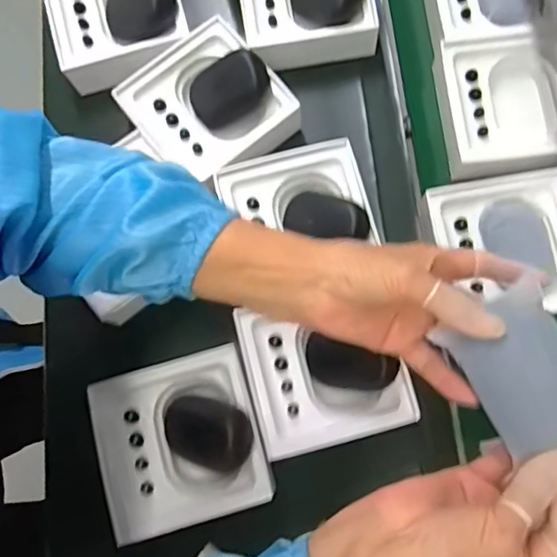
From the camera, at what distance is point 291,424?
0.471m

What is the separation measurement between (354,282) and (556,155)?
304 millimetres

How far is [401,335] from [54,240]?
0.740 ft

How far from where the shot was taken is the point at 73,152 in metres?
0.340

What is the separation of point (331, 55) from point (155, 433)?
419 mm

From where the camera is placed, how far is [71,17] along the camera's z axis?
1.904 ft

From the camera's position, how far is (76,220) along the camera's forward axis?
1.060ft

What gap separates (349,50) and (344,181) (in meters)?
0.150

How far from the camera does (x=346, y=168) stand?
52.5 centimetres

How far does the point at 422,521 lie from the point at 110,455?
11.60 inches

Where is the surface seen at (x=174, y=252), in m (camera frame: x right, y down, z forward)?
(-0.063, -0.016, 0.333)

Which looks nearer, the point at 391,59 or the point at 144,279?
the point at 144,279

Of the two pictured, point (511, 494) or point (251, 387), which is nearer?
point (511, 494)

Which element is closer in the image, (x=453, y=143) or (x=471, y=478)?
(x=471, y=478)

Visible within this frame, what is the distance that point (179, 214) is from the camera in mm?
325

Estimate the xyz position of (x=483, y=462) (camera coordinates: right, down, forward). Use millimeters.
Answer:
(126, 113, 322)

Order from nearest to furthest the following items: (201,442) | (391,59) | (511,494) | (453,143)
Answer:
(511,494)
(201,442)
(453,143)
(391,59)

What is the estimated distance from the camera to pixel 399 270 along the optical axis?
311 mm

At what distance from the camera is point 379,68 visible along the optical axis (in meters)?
0.585

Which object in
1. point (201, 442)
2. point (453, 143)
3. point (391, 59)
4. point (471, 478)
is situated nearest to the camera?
point (471, 478)

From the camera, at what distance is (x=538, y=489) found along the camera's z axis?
11.04 inches

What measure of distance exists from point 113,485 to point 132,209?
0.270 metres

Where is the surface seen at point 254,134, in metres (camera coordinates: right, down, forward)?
(-0.022, -0.141, 0.528)
